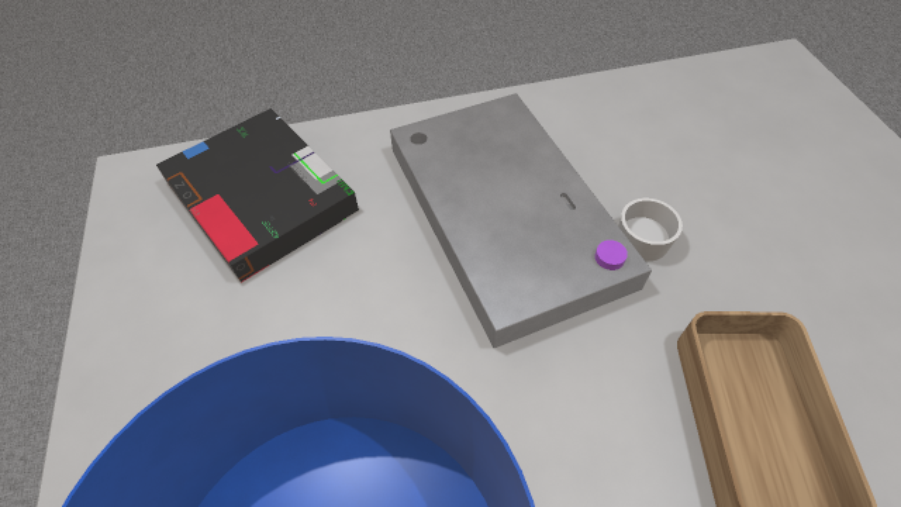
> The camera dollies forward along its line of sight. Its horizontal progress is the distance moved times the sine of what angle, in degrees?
35 deg.
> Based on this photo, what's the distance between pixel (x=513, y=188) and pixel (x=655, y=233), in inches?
4 inches.
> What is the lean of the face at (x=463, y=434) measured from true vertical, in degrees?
3 deg.
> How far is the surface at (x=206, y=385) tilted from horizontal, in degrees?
89 deg.
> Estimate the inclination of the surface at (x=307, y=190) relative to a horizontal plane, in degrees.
0 deg.
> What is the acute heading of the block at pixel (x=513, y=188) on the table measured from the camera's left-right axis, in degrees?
67 deg.
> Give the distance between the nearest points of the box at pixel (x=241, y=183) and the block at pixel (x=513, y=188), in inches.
2 inches.
